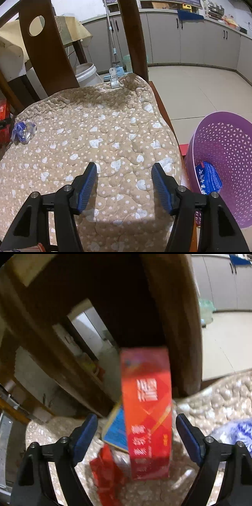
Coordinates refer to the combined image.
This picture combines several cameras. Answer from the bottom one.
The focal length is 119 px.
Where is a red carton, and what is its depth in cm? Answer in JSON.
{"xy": [147, 413], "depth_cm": 9.3}
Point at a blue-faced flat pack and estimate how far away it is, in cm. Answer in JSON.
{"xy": [116, 428], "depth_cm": 12.5}
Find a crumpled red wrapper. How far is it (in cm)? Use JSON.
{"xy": [106, 471], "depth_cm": 11.7}
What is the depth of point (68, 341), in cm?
89.3
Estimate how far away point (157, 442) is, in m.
0.09
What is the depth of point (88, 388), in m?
0.13
